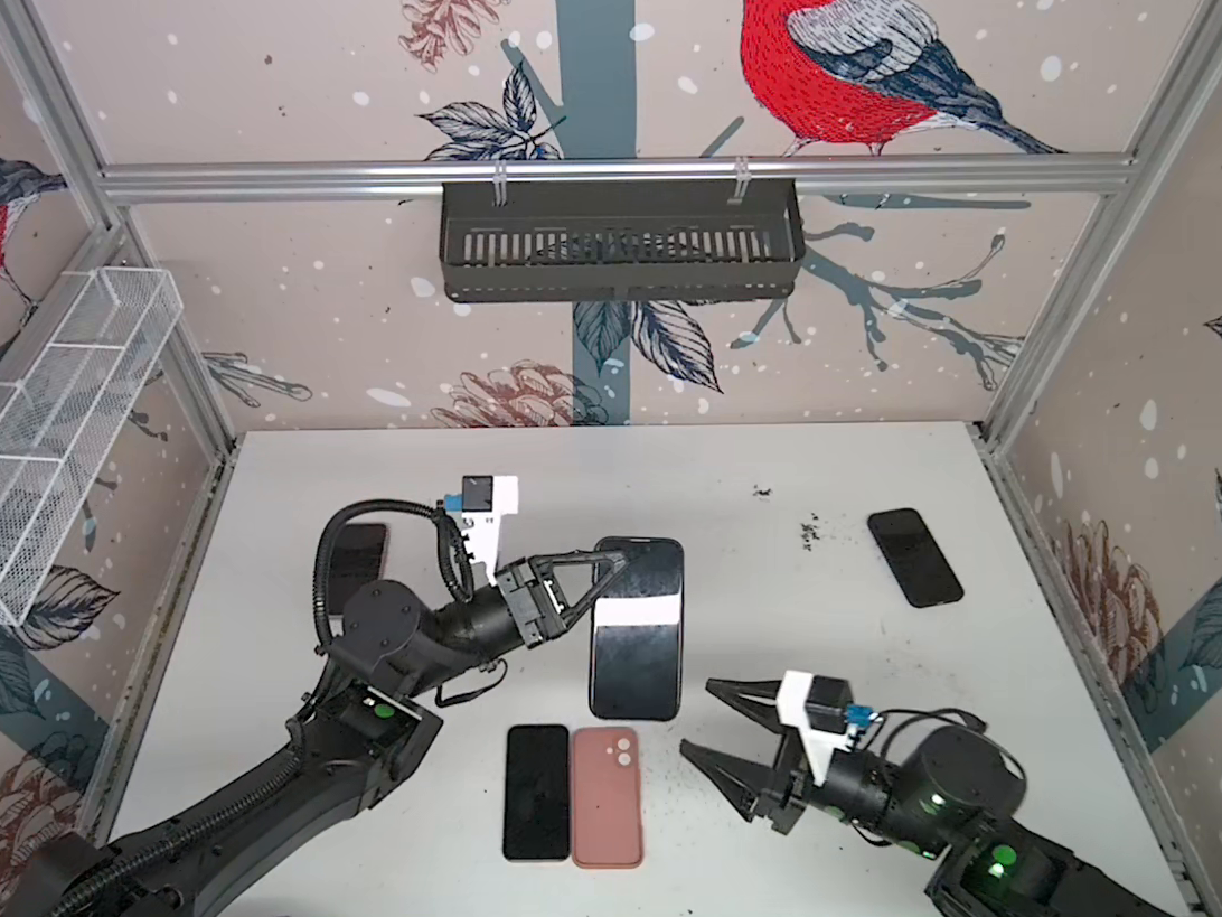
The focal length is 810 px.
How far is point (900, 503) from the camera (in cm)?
116.7
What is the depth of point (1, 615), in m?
0.656
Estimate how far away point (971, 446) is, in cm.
124.5
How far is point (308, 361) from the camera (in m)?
1.198
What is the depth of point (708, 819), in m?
0.870
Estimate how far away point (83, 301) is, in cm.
89.6
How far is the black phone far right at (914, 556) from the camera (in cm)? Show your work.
Physical span ≈ 15.1 cm
Edges: (889, 508), (940, 604)
Span in the image = √((940 − 889)² + (604 − 508)²) = 109 px
Depth = focal length × physical span / span in the image = 810 × 15.1 / 109 = 112.2 cm
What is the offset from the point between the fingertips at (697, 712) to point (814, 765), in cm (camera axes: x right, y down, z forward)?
7.6, 2.1, -7.2
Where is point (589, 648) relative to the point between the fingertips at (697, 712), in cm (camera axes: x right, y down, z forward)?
-9.1, -5.7, -1.8
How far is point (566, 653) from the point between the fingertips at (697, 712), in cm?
12.3
